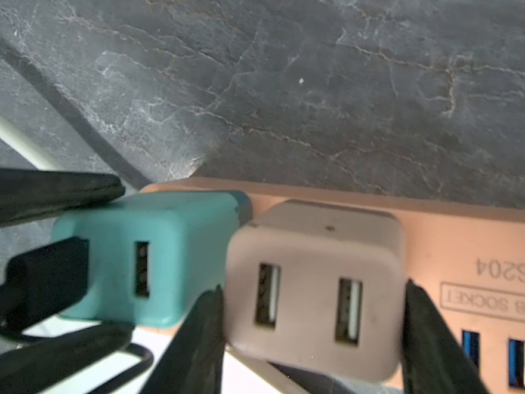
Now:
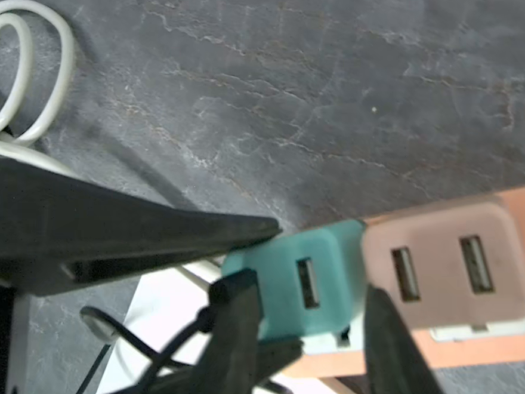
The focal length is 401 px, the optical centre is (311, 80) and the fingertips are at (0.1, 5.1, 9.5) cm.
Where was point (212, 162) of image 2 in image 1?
[120, 128]
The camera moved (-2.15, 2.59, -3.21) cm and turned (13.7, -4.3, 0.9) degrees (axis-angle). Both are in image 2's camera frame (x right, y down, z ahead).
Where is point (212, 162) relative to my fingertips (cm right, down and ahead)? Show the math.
Match in image 1: (120, 128)
Lens distortion: small
Without the rotation = (120, 128) rotated by (-13.7, 4.3, -0.9) degrees = (147, 230)
Shift in y = 230 - 162 = 68 px
Pixels from centre = 230 - 80 = 150 px
Depth = (focal length · move down - pixels from centre · move ahead) / shift = (401 · 2.59 - 150 · (-3.21)) / 68 = (1038.59 - (-481.5)) / 68 = 1520.09 / 68 = 22.4 cm
Right of the camera ≈ -5.6 cm
Down from the camera ≈ 4.3 cm
From the fingertips = (right, down, depth) - fingertips = (-5.6, 4.3, 22.4) - (0.1, 5.1, 9.5) = (-5.7, -0.8, 12.9) cm
If I closed now, would that point be between the fingertips? no
